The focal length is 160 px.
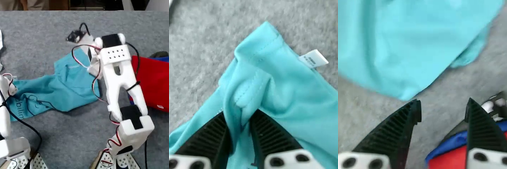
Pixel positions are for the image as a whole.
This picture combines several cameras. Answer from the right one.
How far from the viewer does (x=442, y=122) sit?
0.809 feet

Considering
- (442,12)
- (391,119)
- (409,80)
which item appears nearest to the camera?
(391,119)

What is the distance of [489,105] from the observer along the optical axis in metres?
0.22

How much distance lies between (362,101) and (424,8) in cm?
14.7

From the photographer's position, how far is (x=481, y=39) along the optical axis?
199 mm

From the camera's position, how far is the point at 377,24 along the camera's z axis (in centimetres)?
19.3

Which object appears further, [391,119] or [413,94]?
[413,94]

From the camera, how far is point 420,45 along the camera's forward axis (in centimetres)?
20.2

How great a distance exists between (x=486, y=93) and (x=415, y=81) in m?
0.10

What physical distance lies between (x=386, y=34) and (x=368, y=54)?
1.35 inches

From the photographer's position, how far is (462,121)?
0.24m

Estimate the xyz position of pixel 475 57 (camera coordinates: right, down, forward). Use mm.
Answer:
(69, -35, 208)

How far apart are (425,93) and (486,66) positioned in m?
0.09

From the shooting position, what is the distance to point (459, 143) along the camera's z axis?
0.22 m

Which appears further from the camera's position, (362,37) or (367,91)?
(367,91)

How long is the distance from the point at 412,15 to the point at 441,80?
8.8 centimetres

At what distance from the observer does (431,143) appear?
0.26m

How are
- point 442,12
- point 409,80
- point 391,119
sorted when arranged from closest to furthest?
point 391,119
point 442,12
point 409,80

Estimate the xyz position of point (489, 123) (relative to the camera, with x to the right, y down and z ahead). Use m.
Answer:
(0.042, 0.024, 0.100)

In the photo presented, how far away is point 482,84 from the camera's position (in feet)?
0.73

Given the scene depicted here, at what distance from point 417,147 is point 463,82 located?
130 millimetres

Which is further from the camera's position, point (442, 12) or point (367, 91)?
point (367, 91)

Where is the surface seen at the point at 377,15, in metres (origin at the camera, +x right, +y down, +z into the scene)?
(-0.051, -0.078, 0.189)
